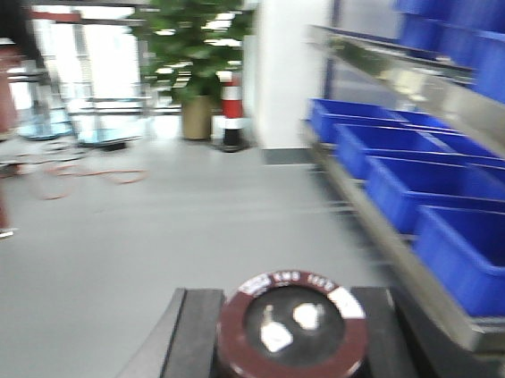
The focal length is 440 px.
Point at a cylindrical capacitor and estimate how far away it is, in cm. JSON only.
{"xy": [292, 334], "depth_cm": 9.9}
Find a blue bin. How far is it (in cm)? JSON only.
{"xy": [481, 264], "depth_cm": 111.7}
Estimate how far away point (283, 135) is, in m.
2.726
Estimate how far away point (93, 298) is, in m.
1.704
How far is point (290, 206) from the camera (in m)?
2.332
